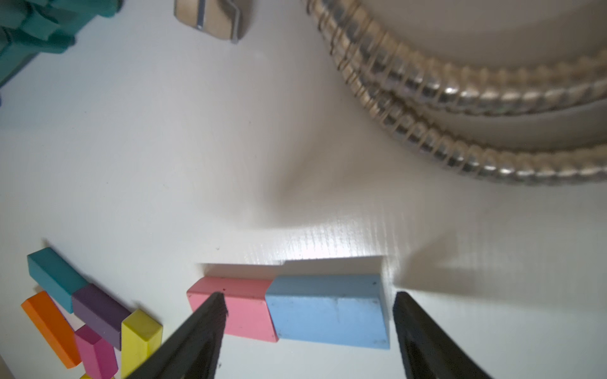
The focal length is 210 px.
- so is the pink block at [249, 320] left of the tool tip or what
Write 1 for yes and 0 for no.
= 1
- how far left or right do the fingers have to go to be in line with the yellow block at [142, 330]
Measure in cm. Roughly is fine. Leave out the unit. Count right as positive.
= -13
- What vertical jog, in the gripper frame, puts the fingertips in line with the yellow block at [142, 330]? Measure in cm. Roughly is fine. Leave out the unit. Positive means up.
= -9
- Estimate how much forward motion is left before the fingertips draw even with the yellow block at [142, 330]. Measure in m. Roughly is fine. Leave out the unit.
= 0.04
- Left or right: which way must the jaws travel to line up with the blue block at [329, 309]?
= right
